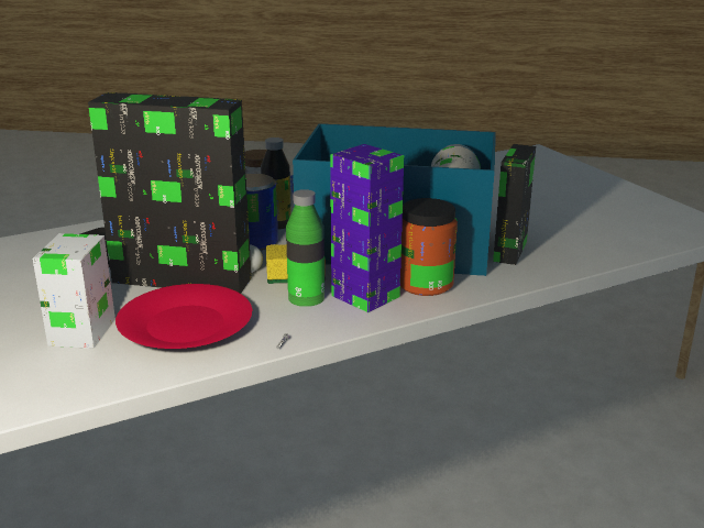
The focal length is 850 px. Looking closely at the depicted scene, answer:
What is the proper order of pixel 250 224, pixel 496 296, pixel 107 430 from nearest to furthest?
pixel 496 296, pixel 250 224, pixel 107 430

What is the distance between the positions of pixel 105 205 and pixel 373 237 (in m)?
0.395

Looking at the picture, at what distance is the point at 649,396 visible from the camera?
248.8 cm

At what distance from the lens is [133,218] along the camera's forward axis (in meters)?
1.222

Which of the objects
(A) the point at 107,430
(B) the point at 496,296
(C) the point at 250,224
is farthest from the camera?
(A) the point at 107,430

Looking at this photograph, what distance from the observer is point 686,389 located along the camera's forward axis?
2.520 metres

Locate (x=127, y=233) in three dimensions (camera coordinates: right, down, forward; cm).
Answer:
(-32.8, -4.4, 123.6)

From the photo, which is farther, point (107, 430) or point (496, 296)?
point (107, 430)

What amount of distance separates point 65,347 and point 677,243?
3.211 ft

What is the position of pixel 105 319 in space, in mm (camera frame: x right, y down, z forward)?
(-332, 75, 1138)

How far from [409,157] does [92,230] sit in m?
0.551

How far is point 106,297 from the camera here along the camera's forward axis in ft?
3.735

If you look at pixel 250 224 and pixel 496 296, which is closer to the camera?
pixel 496 296

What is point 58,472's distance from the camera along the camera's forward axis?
2172 millimetres

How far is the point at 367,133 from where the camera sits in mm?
1442

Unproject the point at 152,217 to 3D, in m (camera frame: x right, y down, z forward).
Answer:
(-0.287, -0.067, 1.216)

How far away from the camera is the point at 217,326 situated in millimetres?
1152

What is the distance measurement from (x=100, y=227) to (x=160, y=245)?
291mm

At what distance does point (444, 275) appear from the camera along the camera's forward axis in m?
1.231

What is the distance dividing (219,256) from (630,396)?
65.68 inches

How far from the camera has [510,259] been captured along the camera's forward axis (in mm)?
1337

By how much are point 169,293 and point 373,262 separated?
0.980ft
